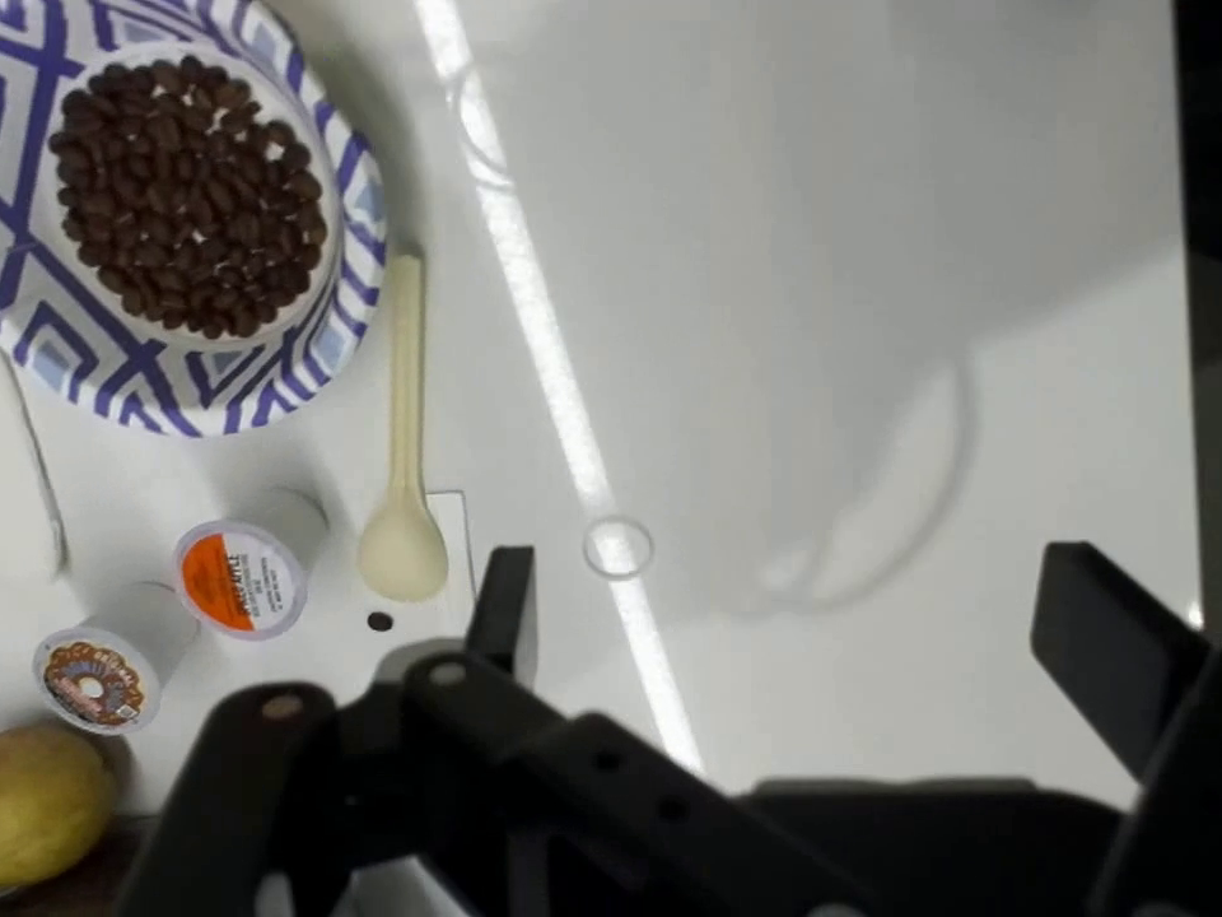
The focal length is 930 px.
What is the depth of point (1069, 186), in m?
0.306
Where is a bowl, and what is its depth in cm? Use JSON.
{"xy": [28, 285], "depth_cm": 32.8}
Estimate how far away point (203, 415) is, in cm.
32.3
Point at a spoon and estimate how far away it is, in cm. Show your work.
Location: (405, 441)
Edge pixels: (402, 255), (402, 601)
Size in pixels = 601 - 255 = 346 px
Physical size ≈ 14.0 cm
Depth = focal length · physical size / size in pixels = 930 · 14.0 / 346 = 37.6 cm
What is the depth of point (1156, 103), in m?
0.294
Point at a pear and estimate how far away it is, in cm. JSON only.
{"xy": [28, 803], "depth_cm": 39.4}
